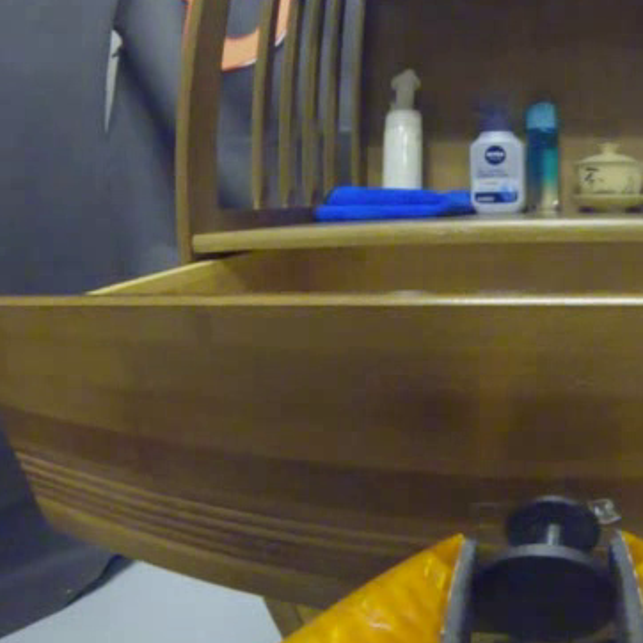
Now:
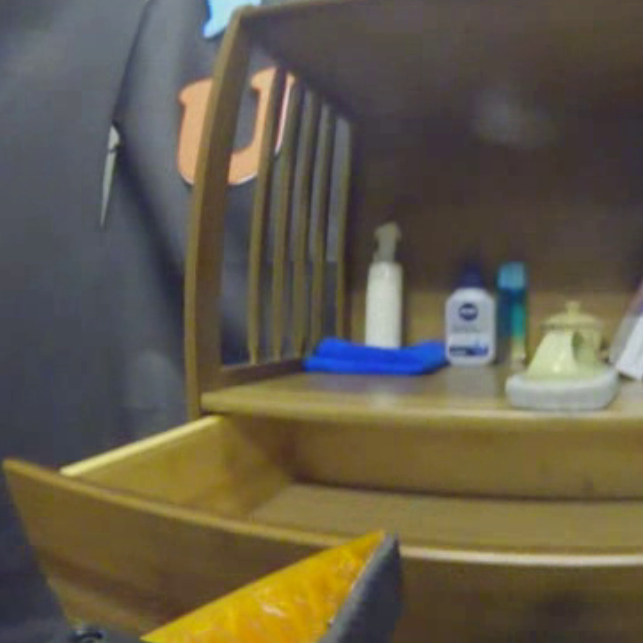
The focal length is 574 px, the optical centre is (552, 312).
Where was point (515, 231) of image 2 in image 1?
[543, 87]
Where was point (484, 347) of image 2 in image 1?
[512, 193]
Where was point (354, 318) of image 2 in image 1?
[370, 172]
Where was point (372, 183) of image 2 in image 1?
[386, 46]
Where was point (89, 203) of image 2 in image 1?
[92, 108]
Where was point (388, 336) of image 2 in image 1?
[407, 180]
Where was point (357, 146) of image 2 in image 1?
[370, 7]
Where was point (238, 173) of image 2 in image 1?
[247, 58]
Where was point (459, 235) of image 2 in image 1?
[482, 94]
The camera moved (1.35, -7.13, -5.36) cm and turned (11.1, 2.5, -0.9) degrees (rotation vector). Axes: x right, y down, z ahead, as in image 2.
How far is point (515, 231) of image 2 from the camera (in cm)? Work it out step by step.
Match in image 1: (543, 87)
Lens distortion: too large to triangulate
Estimated depth ≈ 71.2 cm
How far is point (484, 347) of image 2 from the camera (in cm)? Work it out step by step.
Match in image 1: (512, 193)
Lens distortion: too large to triangulate
Estimated depth ≈ 67.2 cm
